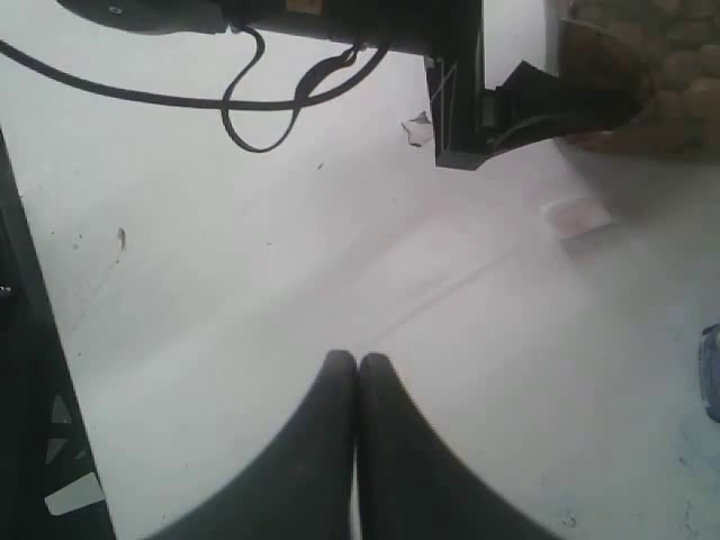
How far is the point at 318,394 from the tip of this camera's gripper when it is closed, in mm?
26

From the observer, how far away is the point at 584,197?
0.982ft

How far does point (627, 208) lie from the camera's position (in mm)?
291

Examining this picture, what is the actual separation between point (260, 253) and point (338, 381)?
26.1 cm

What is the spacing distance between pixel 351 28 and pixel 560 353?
18.4 centimetres

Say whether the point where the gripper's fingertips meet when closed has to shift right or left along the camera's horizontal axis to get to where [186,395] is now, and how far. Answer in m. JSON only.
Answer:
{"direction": "left", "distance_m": 0.104}

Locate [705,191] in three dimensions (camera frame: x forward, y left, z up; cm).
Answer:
(28.2, -17.5, 2.8)

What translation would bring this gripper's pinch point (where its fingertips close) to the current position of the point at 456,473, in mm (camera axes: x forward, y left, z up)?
(-45, -14, 1)

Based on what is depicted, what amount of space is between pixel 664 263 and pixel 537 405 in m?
0.094

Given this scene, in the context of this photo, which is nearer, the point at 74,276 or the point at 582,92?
the point at 582,92

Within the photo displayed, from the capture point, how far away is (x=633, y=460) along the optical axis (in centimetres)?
25.5

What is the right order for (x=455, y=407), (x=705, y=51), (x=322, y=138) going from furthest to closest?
(x=322, y=138) → (x=455, y=407) → (x=705, y=51)

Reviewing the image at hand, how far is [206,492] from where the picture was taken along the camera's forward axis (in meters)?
0.315

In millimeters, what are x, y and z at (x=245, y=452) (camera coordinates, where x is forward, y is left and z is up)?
(315, 63, -116)

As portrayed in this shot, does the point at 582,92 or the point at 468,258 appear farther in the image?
the point at 468,258

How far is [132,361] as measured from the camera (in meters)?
0.358

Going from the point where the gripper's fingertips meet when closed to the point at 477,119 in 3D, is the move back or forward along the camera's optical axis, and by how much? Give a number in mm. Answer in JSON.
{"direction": "forward", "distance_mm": 109}

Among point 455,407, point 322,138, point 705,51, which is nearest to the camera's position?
point 705,51

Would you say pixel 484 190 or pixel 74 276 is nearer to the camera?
pixel 484 190

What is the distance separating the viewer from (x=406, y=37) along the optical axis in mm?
218

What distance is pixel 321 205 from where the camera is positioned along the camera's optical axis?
1.151 feet

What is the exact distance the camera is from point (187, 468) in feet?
1.058

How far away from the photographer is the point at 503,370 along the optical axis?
0.285m

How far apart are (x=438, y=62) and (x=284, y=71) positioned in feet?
0.639

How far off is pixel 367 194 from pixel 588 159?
5.01 inches

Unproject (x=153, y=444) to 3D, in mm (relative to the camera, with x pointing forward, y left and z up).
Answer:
(334, 122, -119)

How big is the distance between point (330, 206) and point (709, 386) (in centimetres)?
21.8
